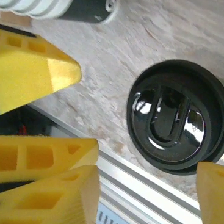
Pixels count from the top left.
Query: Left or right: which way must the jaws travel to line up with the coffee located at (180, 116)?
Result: right
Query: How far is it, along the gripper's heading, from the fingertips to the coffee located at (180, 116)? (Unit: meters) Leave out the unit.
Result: 0.071
